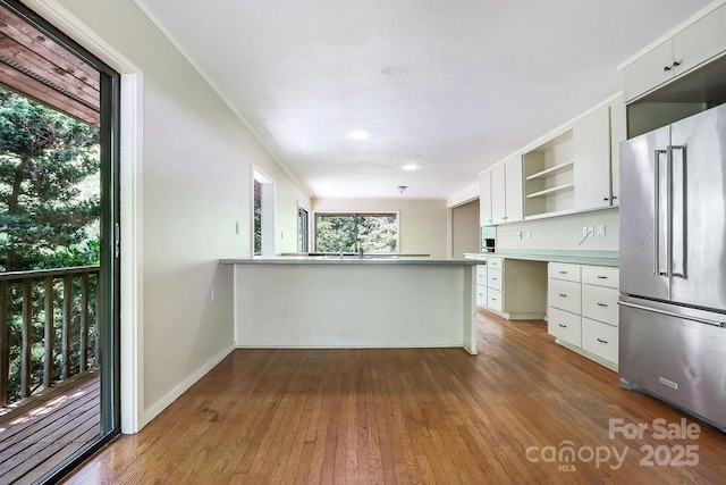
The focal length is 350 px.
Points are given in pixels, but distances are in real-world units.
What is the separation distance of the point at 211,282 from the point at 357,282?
1396 mm

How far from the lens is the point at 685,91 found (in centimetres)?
240

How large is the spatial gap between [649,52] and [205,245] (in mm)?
3571

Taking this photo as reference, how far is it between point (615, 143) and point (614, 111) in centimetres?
28

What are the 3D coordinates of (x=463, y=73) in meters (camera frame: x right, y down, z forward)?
(0.77, -1.30, 2.67)

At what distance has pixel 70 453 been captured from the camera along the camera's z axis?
1.74 meters

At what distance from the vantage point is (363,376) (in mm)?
2771

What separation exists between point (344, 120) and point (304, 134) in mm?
663

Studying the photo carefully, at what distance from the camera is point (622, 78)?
8.71ft

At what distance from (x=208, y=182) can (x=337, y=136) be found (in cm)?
180

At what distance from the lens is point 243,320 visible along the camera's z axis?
359 centimetres

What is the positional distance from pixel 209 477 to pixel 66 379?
1576 millimetres

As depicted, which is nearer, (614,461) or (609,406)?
(614,461)

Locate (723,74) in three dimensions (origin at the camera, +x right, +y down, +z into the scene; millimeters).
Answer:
(2260, -1053, 2172)

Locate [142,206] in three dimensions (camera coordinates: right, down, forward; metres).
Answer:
(-1.27, -0.21, 1.99)

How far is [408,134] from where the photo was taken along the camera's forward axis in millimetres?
4113

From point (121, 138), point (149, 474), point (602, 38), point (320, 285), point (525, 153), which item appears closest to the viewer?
point (149, 474)

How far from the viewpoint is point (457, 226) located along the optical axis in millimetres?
9477

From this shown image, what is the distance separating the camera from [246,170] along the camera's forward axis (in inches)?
154

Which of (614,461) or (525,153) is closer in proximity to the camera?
(614,461)

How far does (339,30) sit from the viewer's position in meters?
2.14

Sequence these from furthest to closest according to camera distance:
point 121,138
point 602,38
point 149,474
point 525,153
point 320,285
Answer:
point 525,153, point 320,285, point 602,38, point 121,138, point 149,474
